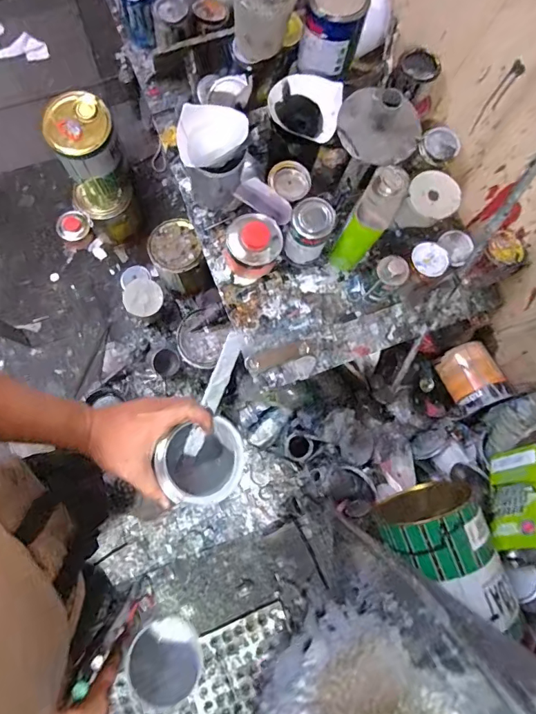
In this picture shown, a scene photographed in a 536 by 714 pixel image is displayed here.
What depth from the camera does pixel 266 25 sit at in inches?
27.47

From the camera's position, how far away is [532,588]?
0.77 m

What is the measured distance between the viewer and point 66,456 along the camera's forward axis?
2.325 feet

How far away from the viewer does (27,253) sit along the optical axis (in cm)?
133.9

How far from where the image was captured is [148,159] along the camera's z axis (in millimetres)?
1450

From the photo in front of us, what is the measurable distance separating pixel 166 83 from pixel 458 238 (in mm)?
649

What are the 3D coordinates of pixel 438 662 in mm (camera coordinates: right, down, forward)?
(159, 287, 436)

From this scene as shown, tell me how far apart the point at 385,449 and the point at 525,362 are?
0.32 m

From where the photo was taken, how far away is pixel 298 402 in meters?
1.14

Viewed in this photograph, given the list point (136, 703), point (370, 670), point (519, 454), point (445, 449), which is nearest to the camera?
point (370, 670)

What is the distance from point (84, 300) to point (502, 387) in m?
1.16

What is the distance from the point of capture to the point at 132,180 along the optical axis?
121.2 centimetres

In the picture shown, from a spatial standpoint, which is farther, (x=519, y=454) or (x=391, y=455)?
(x=391, y=455)

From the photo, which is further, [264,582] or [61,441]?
[264,582]

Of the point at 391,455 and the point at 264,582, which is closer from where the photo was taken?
the point at 391,455

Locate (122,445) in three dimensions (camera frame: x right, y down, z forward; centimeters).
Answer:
(-16.4, 9.7, 48.2)

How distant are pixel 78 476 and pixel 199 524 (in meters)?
0.62

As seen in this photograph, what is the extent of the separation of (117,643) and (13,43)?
6.197 ft

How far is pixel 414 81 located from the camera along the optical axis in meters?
0.78

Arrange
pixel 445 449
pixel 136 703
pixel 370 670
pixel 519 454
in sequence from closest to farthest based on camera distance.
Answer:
1. pixel 370 670
2. pixel 519 454
3. pixel 445 449
4. pixel 136 703

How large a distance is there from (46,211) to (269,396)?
0.95 metres

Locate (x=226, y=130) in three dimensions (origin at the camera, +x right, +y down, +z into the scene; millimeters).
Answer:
(-73, -385, 719)

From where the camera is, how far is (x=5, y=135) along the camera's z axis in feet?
4.77
